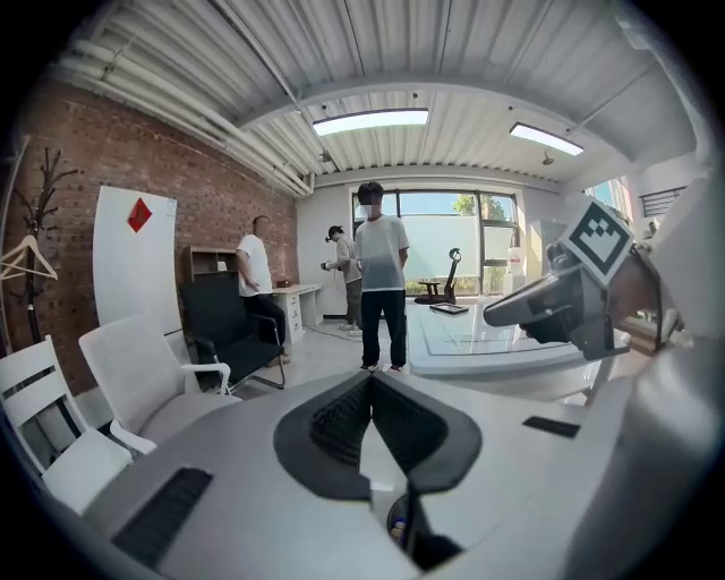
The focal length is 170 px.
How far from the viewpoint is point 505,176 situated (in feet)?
8.128

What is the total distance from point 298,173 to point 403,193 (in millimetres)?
2121

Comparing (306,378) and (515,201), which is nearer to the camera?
(306,378)

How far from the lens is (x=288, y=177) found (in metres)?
2.338

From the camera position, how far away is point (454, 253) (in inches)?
89.91

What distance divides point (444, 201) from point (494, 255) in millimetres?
1549

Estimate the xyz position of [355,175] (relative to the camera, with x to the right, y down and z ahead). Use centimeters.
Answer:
(-23.4, -220.7, 289.7)

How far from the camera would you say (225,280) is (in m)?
1.216

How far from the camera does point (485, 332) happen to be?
0.476 m

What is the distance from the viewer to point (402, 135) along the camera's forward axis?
1.942 m

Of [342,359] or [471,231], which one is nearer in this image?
[342,359]

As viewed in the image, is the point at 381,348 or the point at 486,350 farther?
the point at 381,348

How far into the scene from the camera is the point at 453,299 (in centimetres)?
237.3

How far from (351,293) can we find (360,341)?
685 mm

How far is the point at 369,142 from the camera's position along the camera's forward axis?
210.6 centimetres

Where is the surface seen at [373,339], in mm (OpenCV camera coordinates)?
(51, 424, 1480)

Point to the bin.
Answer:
[397,521]

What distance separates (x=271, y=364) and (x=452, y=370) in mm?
1934
